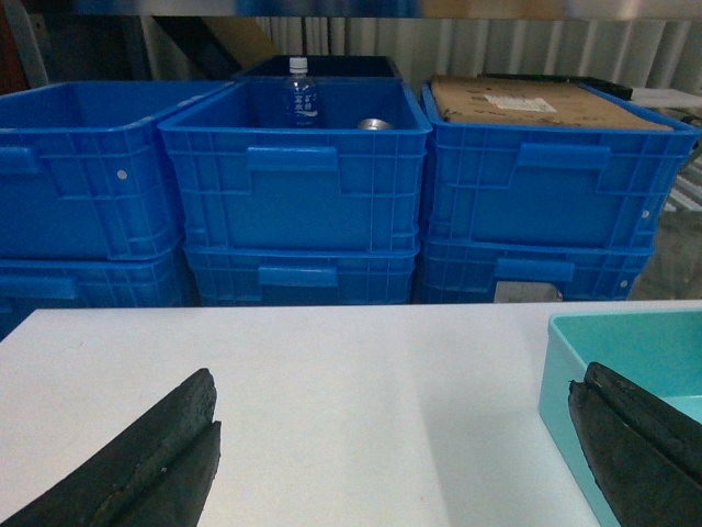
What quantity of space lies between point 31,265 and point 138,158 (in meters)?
0.206

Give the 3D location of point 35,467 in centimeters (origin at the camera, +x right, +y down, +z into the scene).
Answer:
(-26.9, 15.8, 36.7)

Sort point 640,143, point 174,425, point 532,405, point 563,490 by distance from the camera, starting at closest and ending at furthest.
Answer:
point 174,425, point 563,490, point 532,405, point 640,143

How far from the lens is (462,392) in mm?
440

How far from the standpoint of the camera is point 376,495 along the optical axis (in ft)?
1.132

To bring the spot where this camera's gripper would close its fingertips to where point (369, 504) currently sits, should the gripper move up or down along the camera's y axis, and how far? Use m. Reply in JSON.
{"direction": "down", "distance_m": 0.152}

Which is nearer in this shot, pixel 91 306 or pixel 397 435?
pixel 397 435

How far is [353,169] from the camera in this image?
52.1cm

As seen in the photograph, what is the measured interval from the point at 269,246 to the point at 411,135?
0.228 m

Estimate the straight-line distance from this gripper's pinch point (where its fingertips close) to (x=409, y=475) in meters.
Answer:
0.296

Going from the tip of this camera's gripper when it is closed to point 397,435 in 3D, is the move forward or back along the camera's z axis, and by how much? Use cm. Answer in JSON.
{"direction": "forward", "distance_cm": 29.5}

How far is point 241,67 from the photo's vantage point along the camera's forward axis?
4.104 feet

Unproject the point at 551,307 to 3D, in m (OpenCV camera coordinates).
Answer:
(0.243, 0.041, 0.568)

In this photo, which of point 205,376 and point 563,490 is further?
point 563,490

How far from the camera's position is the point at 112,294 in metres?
0.564

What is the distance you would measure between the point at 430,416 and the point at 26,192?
509 millimetres

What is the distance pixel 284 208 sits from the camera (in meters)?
0.550

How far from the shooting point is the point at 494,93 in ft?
2.491

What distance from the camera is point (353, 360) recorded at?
480 mm

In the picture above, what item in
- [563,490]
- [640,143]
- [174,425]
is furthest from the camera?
[640,143]

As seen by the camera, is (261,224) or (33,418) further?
(261,224)

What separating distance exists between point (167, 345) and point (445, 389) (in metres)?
0.310

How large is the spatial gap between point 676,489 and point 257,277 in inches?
22.07

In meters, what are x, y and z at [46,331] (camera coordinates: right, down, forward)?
(-0.368, 0.064, 0.518)

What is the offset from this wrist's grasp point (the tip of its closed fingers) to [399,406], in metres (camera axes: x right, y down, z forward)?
(0.028, 0.102, 0.324)

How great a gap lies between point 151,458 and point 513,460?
36.3 cm

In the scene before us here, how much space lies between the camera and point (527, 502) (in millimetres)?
340
